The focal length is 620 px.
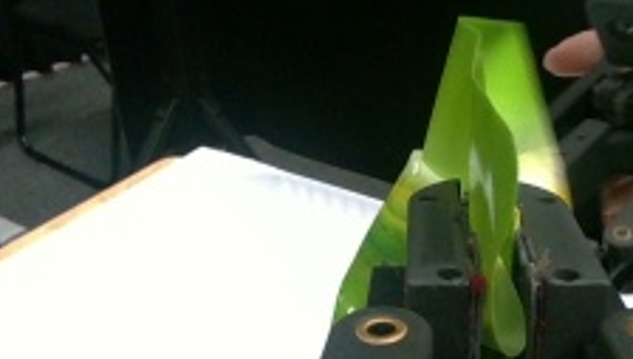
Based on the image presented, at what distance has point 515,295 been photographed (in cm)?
8.3

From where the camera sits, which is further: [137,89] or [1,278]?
[137,89]

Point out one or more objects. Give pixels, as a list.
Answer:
- folded green film [481,114]

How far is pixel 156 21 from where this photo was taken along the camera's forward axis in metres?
1.456

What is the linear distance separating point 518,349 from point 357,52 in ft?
3.403

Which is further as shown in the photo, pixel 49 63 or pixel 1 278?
pixel 49 63

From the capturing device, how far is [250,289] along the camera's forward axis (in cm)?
48.4

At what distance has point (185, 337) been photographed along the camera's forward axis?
0.440 metres

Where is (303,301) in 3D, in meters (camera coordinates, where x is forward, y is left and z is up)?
(0.471, 0.008, -0.093)

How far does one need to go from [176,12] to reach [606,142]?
1.316m

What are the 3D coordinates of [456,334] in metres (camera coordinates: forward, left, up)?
(0.077, -0.018, -0.020)

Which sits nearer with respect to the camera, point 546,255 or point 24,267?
point 546,255

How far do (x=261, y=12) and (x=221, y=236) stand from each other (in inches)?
31.11

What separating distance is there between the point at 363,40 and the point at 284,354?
0.743m

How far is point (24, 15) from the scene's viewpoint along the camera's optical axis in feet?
5.610

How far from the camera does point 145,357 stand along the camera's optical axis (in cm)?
42.6

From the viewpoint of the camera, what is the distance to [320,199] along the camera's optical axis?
594 mm

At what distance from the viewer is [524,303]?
7.9 cm
